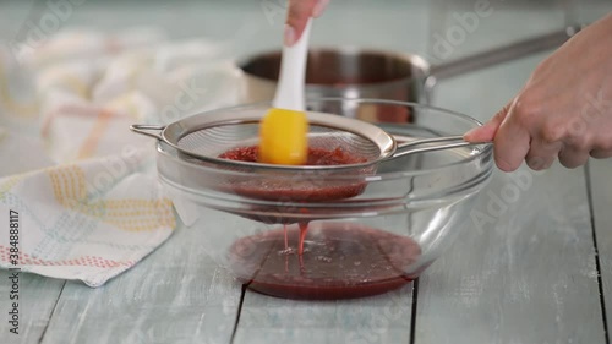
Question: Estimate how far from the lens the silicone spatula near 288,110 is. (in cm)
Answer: About 114.0 centimeters from the camera.

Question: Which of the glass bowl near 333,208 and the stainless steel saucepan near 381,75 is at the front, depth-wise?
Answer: Closer: the glass bowl

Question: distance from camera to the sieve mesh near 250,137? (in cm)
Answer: 118.1 centimeters, roughly.

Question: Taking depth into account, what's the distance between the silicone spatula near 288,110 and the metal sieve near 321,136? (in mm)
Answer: About 45 millimeters apart.

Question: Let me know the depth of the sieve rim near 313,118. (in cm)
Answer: I'd say 118.8 centimeters.

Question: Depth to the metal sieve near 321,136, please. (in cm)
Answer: Close to 117.4 centimeters.

